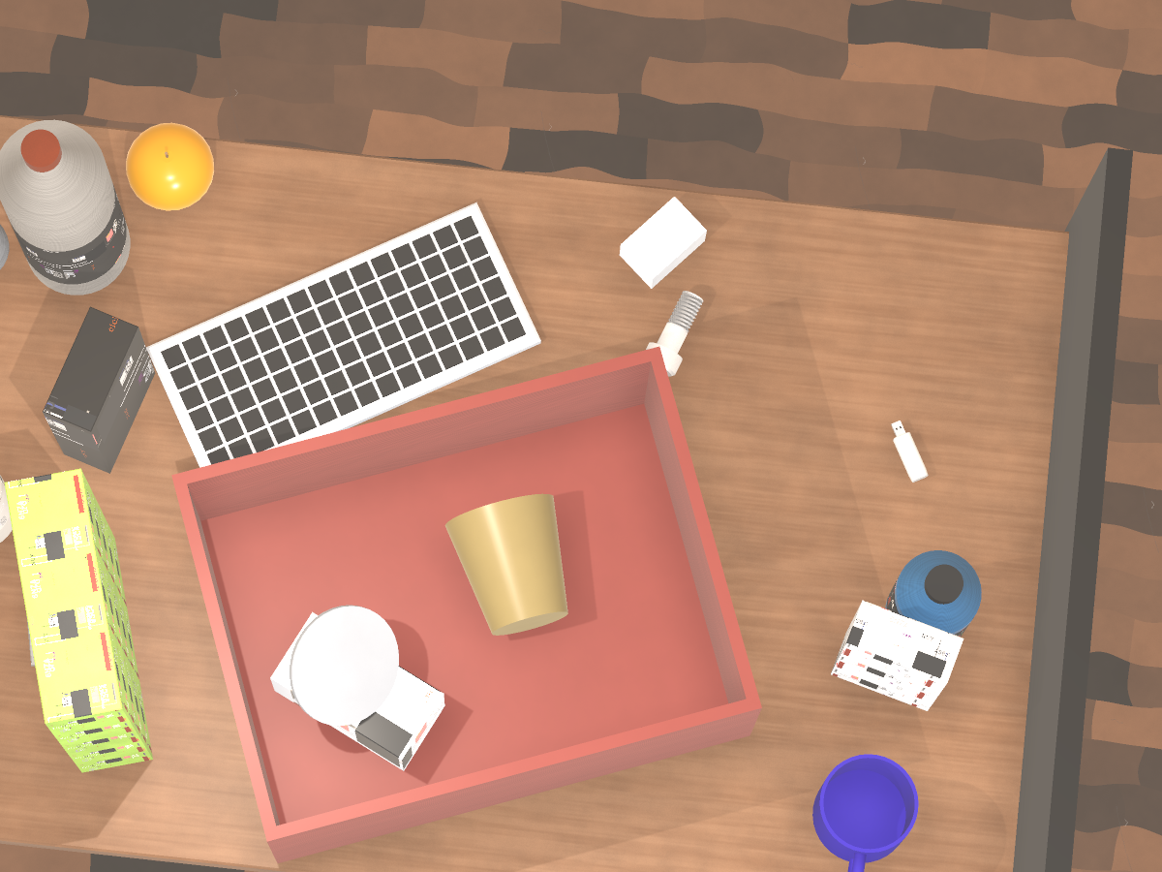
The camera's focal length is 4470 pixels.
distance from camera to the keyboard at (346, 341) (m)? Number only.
3.71
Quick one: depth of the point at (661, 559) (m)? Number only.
3.69
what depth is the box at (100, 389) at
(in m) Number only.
3.53
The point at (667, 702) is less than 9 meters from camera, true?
yes
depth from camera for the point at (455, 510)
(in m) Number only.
3.70
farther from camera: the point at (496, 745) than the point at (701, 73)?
no
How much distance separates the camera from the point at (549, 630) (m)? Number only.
3.68
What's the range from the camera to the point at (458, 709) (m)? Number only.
3.66
